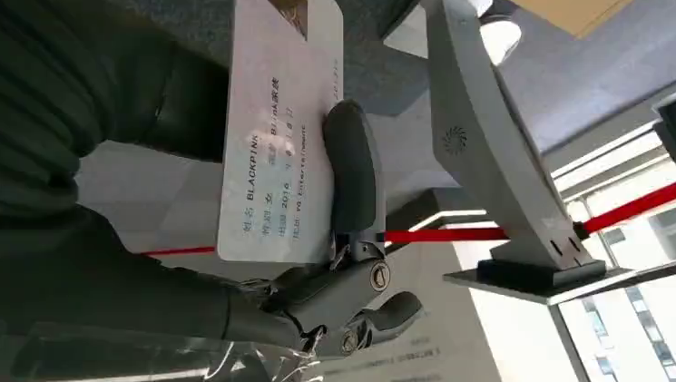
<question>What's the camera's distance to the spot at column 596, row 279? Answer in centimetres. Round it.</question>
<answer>Around 101 cm.</answer>
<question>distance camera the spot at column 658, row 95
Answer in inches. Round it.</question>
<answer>107 in, roughly.</answer>
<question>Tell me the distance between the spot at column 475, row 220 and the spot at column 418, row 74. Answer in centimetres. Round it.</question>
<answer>I get 200 cm.</answer>
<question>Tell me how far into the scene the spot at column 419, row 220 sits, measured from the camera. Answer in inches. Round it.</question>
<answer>Depth: 134 in.</answer>
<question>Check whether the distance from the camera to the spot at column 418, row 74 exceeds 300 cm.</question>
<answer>No.</answer>
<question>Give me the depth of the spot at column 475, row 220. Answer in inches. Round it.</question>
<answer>About 134 in.</answer>
